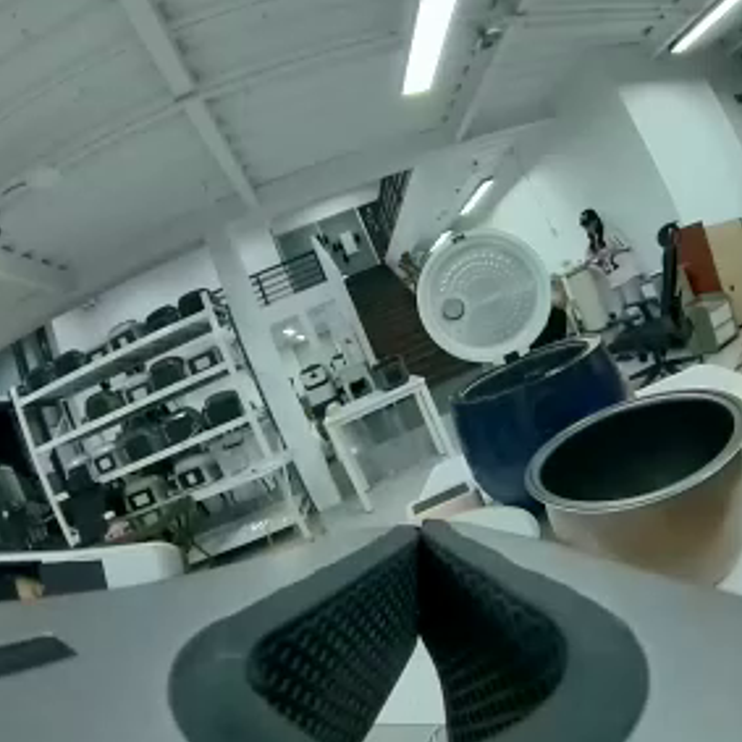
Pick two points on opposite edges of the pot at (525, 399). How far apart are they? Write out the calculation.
True size ~ 25.5 cm
Edges: (471, 464), (626, 386)
Size in the image = sqrt((626 - 471)**2 + (464 - 386)**2) = 174 px
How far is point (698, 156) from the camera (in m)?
3.083
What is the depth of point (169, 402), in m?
2.945
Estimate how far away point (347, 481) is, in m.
3.379
